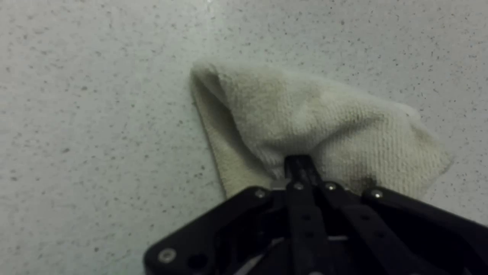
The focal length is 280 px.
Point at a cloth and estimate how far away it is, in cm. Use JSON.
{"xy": [343, 126], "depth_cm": 14.5}
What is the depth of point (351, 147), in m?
0.150
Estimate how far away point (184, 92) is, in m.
0.164
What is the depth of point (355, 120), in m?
0.144
